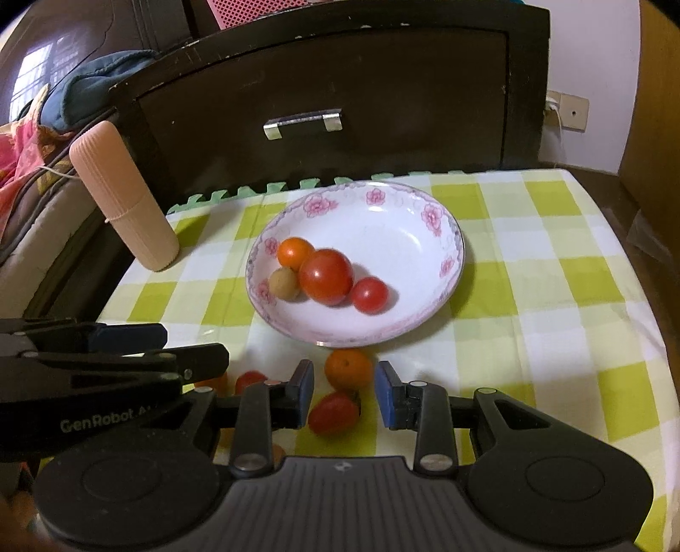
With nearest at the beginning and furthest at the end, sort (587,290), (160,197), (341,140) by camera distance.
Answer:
(587,290)
(341,140)
(160,197)

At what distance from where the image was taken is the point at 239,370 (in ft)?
0.806

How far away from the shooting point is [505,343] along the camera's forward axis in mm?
215

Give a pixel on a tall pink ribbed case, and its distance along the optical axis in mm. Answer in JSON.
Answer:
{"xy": [123, 191], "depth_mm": 253}

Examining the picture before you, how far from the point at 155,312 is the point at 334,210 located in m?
0.223

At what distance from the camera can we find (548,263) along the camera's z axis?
24.5 cm

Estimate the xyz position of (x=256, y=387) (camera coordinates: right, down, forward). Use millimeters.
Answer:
(-27, 29, 94)

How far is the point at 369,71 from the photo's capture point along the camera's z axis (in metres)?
0.268

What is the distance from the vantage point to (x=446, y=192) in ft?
1.056

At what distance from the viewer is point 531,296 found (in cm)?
23.1

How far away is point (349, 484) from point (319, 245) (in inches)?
10.48

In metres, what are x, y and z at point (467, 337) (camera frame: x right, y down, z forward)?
(0.094, 0.032, 0.225)

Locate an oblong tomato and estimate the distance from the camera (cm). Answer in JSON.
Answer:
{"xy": [333, 412], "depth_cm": 19.3}

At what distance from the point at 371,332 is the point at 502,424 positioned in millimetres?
164

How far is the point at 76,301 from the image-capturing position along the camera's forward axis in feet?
0.983

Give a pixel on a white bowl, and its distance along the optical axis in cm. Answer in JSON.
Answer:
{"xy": [382, 238], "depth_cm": 29.5}

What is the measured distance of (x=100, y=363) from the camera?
3.34 inches

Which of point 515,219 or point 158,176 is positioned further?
point 158,176

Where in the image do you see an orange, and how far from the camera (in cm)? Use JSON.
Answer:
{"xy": [348, 368], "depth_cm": 20.9}

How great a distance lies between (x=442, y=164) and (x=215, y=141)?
290 millimetres

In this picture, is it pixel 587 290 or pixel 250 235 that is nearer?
pixel 587 290
